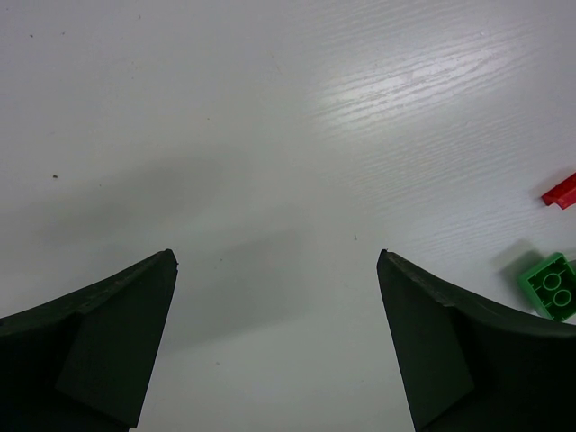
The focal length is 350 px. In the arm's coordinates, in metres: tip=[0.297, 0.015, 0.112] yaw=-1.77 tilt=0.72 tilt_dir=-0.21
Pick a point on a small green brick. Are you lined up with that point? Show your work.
Small green brick: pixel (549, 283)
Spot straight below the gripper: (280, 219)
Error right in the image ≈ 0.196 m
Error up in the image ≈ -0.049 m
Image right, in the arm's axes = (cos(yaw), sin(yaw)) = (cos(-1.77), sin(-1.77)) = (-0.198, -0.980)
Image up, in the arm's axes = (-sin(yaw), cos(yaw)) = (0.980, -0.198)
Move = error right · image right + error up · image up = 0.196 · (-0.198, -0.980) + (-0.049) · (0.980, -0.198) = (-0.087, -0.182) m
New position = tip + move = (0.297, 0.015) + (-0.087, -0.182) = (0.210, -0.167) m
Length of the move = √((-0.087)² + (-0.182)²) = 0.202 m
Lined up (within 0.02 m)? 0.202 ≥ 0.02, so no
